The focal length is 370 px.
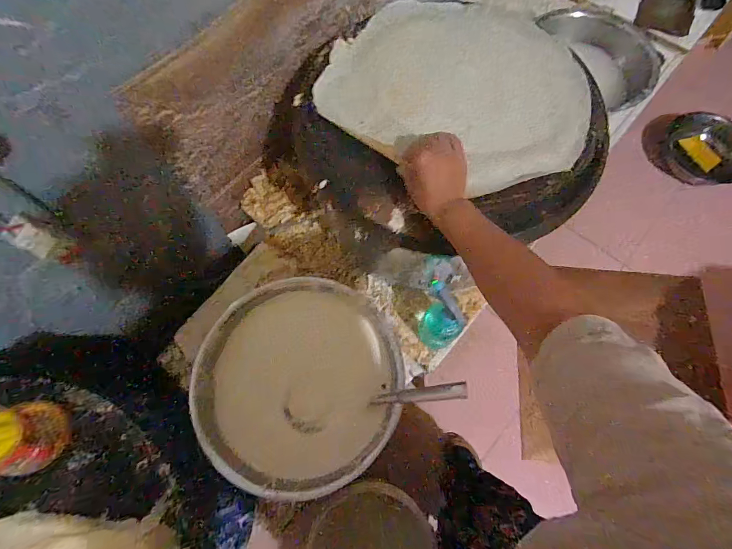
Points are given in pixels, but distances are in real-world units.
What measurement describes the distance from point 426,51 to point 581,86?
283 mm

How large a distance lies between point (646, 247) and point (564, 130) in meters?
1.357

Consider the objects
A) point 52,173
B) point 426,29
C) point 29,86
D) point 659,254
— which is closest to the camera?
point 29,86

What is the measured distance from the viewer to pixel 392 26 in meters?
0.720

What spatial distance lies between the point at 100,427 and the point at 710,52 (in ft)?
8.233

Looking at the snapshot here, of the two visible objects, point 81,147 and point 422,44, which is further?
point 422,44

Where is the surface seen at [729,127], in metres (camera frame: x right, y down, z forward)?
(1.339, -0.544, 1.382)

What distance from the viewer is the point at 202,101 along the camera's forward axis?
0.699 meters

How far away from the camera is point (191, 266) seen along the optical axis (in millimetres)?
897

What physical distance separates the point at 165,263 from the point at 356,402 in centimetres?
51.7

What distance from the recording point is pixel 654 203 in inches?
62.61

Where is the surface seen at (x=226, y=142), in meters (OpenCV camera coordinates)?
(-0.300, -0.283, 0.806)

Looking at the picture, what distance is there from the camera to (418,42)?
71.7 cm

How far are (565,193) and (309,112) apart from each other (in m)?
0.461

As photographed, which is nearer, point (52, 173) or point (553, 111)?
point (52, 173)

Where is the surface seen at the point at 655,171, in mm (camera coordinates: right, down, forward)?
(1202, -426, 1556)

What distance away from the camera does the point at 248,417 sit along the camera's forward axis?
28.49 inches

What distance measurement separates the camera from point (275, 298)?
78.0 cm

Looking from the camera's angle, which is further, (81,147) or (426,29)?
(426,29)

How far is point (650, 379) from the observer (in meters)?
0.269

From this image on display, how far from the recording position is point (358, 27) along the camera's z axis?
2.359 ft

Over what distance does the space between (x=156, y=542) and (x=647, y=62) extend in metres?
1.329

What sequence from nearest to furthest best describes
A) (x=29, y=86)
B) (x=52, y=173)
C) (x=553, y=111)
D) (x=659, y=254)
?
(x=29, y=86)
(x=52, y=173)
(x=553, y=111)
(x=659, y=254)
